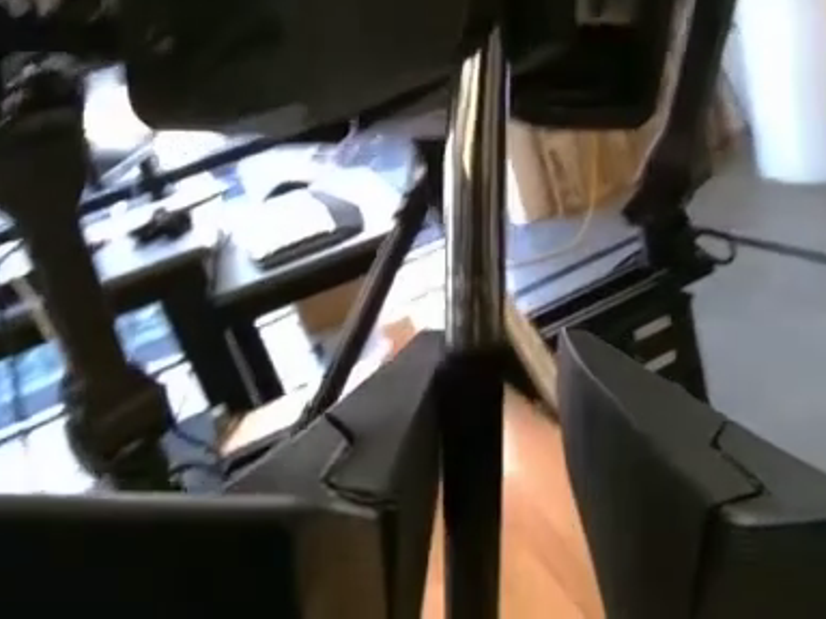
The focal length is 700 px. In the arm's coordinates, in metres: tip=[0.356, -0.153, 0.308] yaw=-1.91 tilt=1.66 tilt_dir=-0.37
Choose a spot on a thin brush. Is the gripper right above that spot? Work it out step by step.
Thin brush: at (472, 188)
Spot straight below the gripper: (498, 360)
Error right in the image ≈ 0.003 m
Error up in the image ≈ -0.006 m, after correcting for the viewing angle (in raw pixels, the point is above the landing spot)
Image right, in the arm's axes = (cos(yaw), sin(yaw)) = (cos(-1.91), sin(-1.91)) = (-0.333, -0.943)
Image up, in the arm's axes = (-sin(yaw), cos(yaw)) = (0.943, -0.333)
Move = error right × image right + error up × image up = 0.003 × (-0.333, -0.943) + (-0.006) × (0.943, -0.333) = (-0.007, -0.001) m
Goal = tip + move = (0.356, -0.153) + (-0.007, -0.001) = (0.349, -0.154) m
Distance to move = √((-0.007)² + (-0.001)²) = 0.007 m
Lined up (within 0.02 m)? 0.007 < 0.02, so yes
